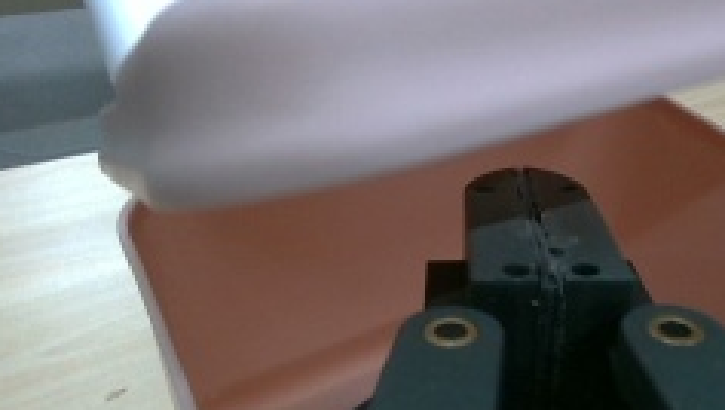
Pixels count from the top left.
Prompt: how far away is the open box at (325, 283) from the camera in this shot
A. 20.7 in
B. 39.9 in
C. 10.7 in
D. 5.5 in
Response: C

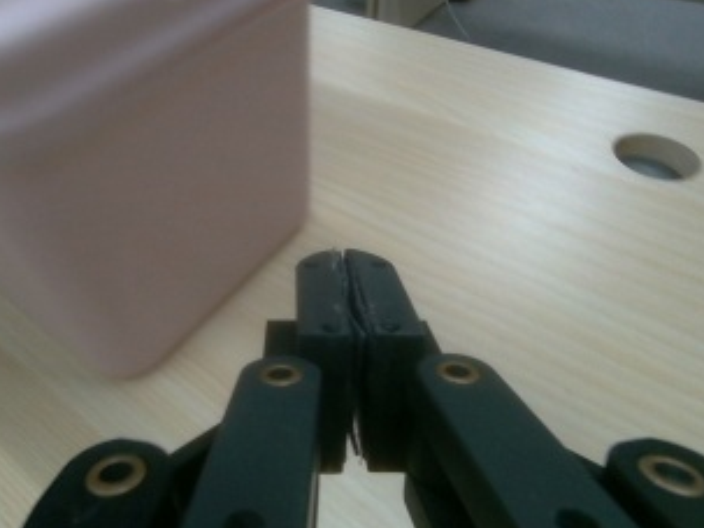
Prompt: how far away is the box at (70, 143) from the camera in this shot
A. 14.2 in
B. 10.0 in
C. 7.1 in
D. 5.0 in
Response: D

